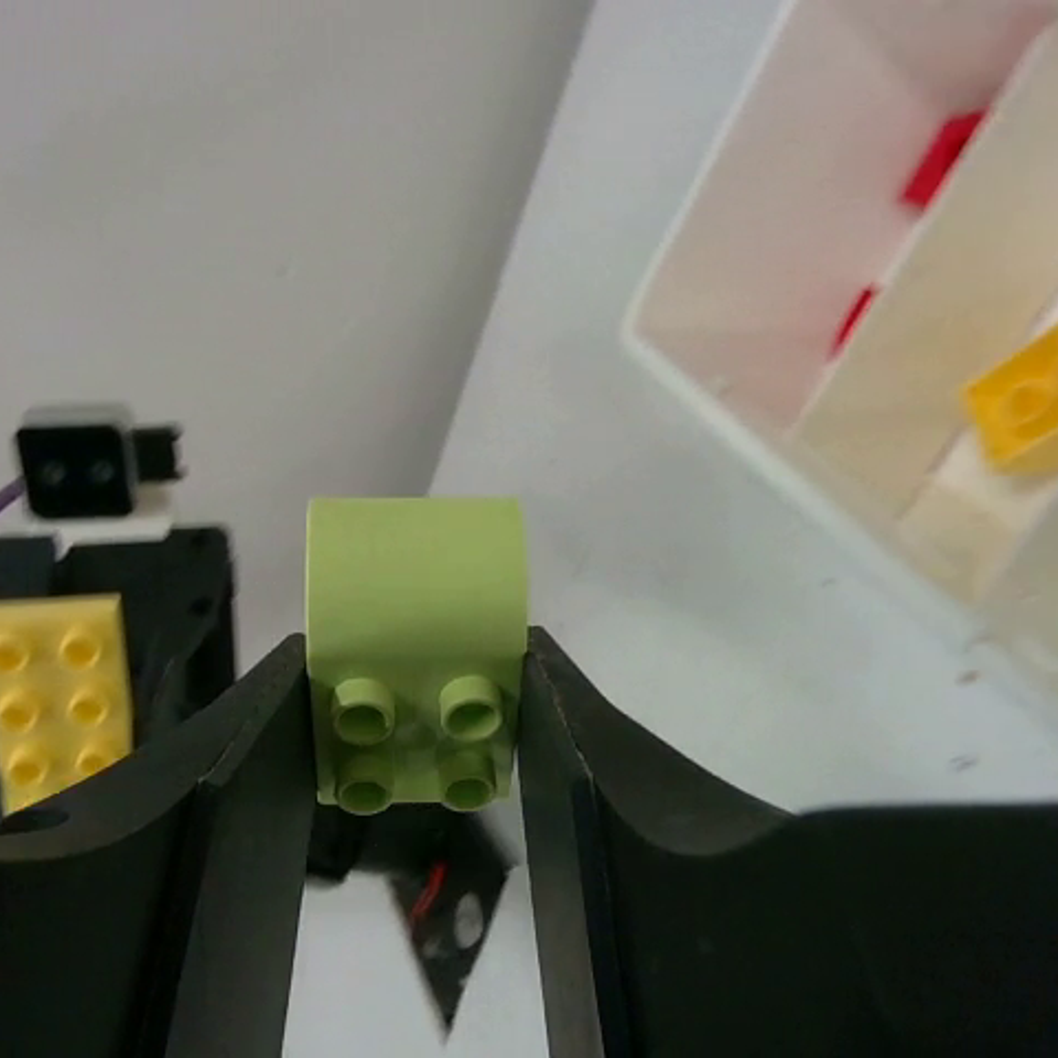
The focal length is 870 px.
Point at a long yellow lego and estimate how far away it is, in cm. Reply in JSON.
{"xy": [1043, 406], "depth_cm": 24.5}
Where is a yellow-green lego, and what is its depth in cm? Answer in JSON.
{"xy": [415, 583], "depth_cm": 12.5}
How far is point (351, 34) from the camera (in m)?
0.712
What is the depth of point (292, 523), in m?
0.823
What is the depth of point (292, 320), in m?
0.766
